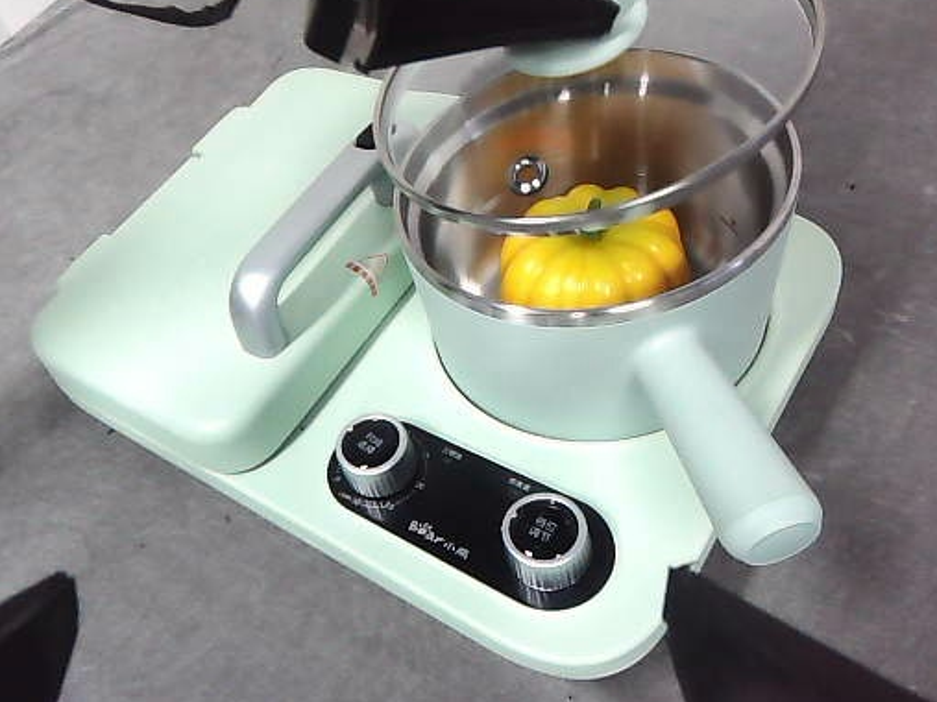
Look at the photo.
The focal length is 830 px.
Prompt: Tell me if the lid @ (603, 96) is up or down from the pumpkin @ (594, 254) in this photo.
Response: Up.

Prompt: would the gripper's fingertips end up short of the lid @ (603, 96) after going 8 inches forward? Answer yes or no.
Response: Yes.

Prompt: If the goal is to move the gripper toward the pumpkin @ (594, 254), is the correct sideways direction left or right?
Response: Right.

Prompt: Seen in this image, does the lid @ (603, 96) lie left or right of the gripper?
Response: Right.

